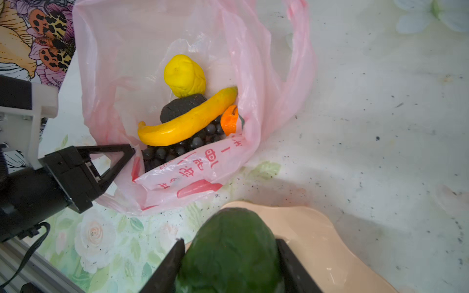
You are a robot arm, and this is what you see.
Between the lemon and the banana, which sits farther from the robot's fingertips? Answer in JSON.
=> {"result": "lemon"}
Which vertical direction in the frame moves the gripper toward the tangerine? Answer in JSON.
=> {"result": "up"}
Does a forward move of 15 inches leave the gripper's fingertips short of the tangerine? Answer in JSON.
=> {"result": false}
